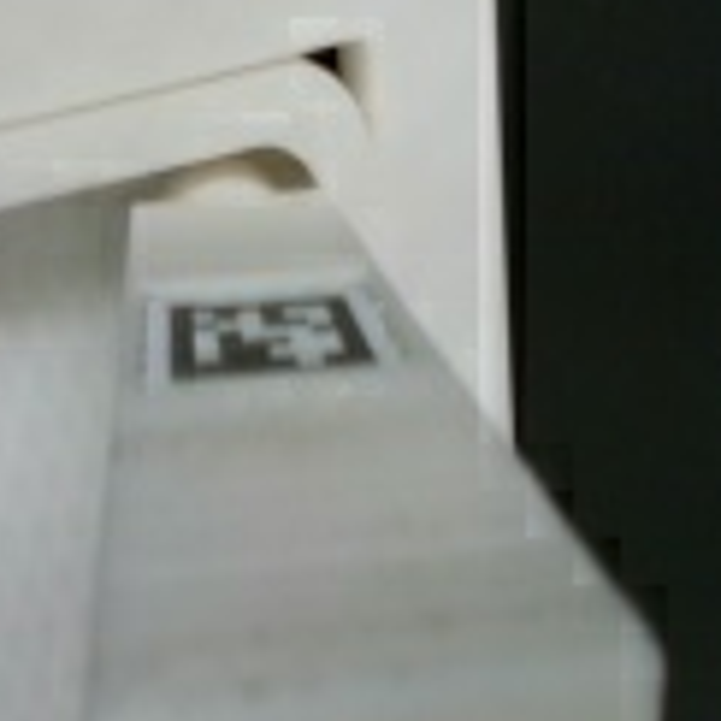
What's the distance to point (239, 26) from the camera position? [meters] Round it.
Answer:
0.14
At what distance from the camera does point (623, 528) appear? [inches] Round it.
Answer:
8
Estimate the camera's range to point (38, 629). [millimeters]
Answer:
175
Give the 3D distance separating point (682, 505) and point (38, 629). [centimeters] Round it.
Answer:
13
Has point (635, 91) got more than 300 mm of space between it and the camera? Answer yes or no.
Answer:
No.
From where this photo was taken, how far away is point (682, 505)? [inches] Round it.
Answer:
8
